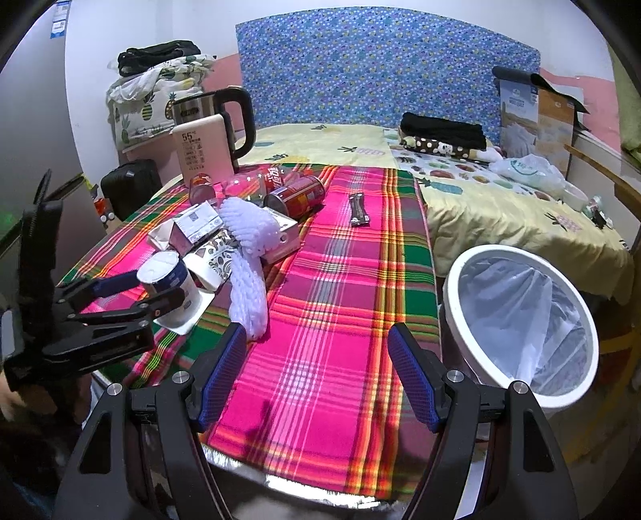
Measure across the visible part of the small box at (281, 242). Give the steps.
Actual size ≈ 5.5 cm
Edge pixels: (281, 259), (282, 214)
Size in pixels = sqrt((282 - 281)^2 + (259 - 214)^2) = 45 px
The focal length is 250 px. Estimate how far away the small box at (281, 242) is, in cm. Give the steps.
Distance from the camera = focal length * actual size / size in pixels = 250 * 5.5 / 45 = 30.6 cm
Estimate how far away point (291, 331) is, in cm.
20.9
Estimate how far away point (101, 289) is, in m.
0.169
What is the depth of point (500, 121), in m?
0.966
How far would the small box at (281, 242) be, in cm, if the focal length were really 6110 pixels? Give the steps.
Distance from the camera = focal length * actual size / size in pixels = 6110 * 5.5 / 45 = 746.8 cm
